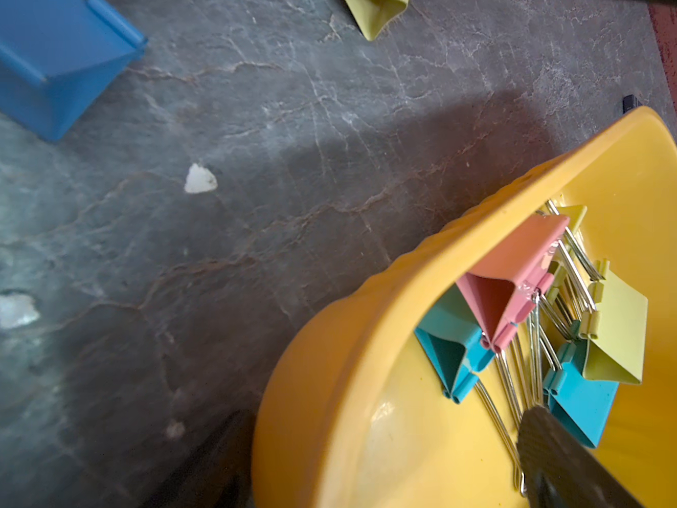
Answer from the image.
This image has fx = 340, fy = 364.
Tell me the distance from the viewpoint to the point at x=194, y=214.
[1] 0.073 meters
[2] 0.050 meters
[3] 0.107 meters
[3] 0.107 meters

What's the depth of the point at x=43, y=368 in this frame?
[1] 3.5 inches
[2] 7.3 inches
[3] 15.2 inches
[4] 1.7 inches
[1] 3.5 inches

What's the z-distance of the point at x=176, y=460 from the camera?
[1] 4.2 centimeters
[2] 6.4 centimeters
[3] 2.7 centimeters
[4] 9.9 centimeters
[4] 9.9 centimeters

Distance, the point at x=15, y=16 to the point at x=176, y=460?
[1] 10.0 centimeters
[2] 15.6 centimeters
[1] 10.0 centimeters

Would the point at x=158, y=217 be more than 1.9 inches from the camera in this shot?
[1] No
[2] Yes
[2] Yes

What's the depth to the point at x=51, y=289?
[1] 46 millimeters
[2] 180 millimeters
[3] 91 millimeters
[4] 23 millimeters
[3] 91 millimeters

